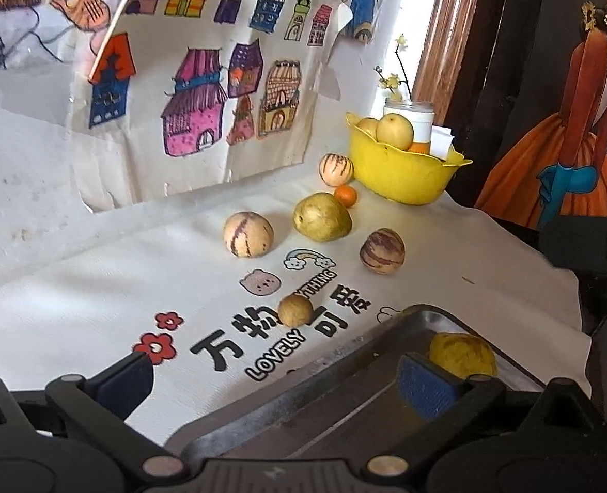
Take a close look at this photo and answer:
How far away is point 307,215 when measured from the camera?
0.415 m

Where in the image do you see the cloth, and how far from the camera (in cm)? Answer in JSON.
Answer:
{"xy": [65, 307], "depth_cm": 25.5}

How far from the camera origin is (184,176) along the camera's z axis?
38.0 cm

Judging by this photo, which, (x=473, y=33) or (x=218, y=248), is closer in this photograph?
(x=218, y=248)

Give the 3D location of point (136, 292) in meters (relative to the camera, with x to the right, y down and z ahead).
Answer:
(-0.138, 0.038, 0.296)

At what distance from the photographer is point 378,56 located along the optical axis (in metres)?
0.621

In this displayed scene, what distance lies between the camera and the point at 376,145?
21.22 inches

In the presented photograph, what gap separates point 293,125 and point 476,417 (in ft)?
1.602

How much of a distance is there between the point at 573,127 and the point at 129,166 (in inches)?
42.34

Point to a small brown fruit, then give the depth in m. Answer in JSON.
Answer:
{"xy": [295, 310], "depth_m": 0.303}

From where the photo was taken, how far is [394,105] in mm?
551

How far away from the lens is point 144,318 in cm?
27.6

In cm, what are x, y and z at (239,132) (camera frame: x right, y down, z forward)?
(-7.2, -13.2, 42.5)

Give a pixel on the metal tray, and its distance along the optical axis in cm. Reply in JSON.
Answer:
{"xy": [324, 400], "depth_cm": 24.9}

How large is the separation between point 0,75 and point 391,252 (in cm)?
38.7

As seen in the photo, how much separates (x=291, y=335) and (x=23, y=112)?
0.912ft

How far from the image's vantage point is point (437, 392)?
0.342 ft

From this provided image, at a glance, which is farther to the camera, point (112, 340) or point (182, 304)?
point (182, 304)

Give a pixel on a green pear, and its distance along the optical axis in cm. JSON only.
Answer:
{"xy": [322, 217], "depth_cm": 41.4}

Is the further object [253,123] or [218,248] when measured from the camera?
[253,123]

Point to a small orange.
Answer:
[345, 196]

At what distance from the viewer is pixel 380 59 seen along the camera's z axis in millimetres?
624

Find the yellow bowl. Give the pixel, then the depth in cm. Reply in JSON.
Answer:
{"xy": [401, 173], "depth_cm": 55.0}
